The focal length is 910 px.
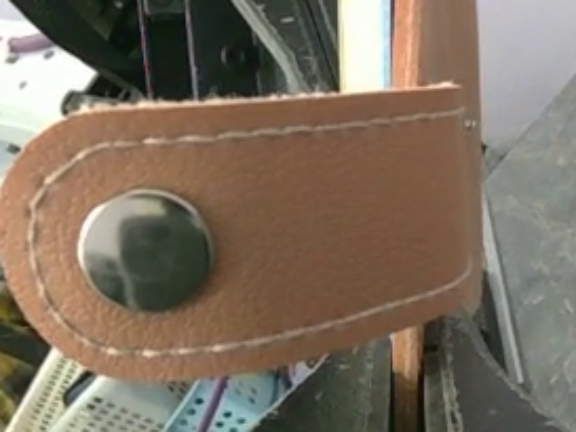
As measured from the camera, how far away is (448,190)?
91mm

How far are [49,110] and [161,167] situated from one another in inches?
14.42

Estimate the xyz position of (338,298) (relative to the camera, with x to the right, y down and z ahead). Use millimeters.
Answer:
(5, 8, 87)

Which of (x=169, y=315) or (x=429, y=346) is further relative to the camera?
(x=429, y=346)

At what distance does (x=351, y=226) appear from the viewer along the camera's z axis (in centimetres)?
8.6

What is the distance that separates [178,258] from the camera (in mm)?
80

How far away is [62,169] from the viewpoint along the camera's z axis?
3.04 inches

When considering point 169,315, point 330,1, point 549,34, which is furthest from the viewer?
point 549,34

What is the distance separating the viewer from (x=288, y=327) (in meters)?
0.085

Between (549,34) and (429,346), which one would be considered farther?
(549,34)

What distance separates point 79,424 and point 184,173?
850 millimetres

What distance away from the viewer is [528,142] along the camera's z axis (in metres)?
0.716

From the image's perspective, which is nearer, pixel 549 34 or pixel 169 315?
pixel 169 315

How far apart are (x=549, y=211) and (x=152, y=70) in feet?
1.366

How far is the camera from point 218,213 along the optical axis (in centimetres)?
8.2

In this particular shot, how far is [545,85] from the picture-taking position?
2.603 feet

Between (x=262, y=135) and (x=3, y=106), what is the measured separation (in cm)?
39.9

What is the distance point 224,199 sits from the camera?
0.082 metres

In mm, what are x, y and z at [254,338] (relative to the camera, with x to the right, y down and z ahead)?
(-3, 11, 84)

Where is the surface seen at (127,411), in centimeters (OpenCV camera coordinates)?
(-14.4, 18.2, 87.8)

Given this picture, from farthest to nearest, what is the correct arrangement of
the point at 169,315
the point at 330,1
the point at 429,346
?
the point at 330,1 → the point at 429,346 → the point at 169,315
